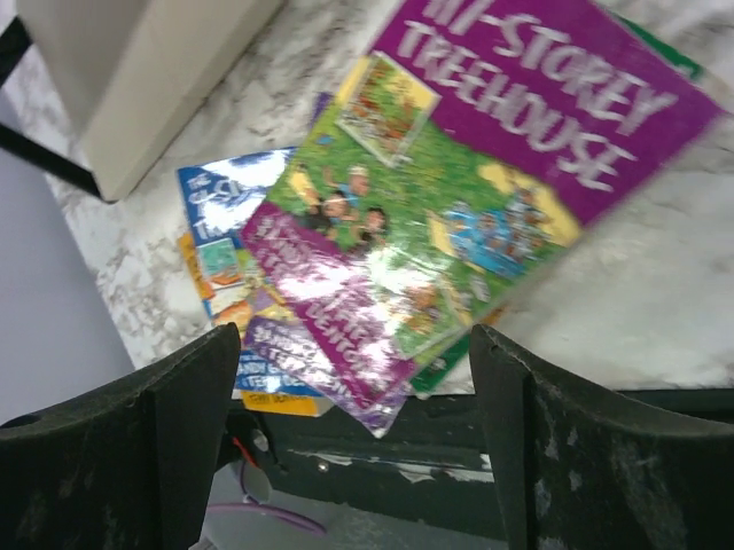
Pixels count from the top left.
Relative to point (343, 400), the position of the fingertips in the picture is higher.
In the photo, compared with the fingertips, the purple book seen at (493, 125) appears higher.
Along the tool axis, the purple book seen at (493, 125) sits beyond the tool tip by 8.3 cm.
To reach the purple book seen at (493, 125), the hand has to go right.
